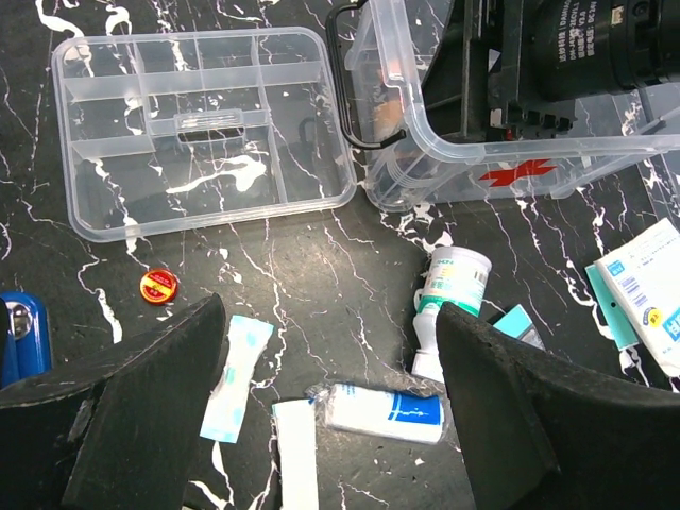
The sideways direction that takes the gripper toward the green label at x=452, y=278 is right.
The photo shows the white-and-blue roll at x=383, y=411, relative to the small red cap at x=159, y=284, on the right.
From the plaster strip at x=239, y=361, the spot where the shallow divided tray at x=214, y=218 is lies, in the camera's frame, 0.019 metres to the left, 0.103 metres up and 0.002 metres forward.
